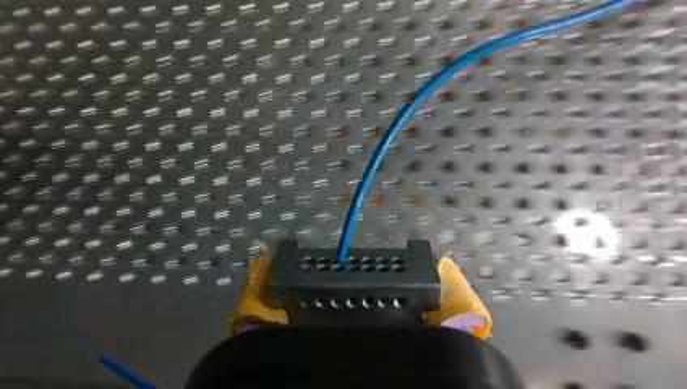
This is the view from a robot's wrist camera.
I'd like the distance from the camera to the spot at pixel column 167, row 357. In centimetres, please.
about 29.2 centimetres

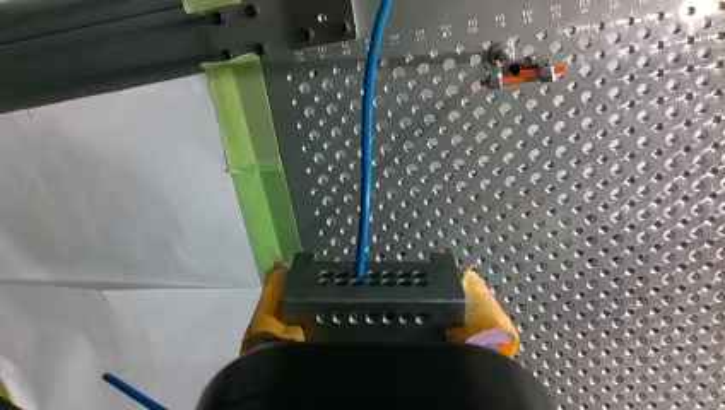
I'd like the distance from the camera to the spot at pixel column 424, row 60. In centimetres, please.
about 40.7 centimetres

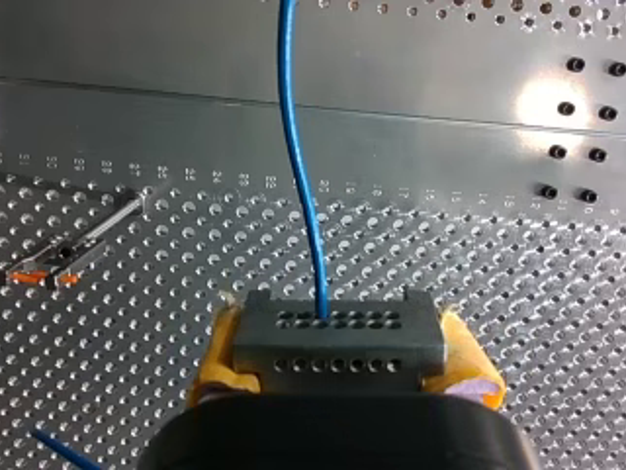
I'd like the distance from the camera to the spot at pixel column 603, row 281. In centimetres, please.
about 45.7 centimetres

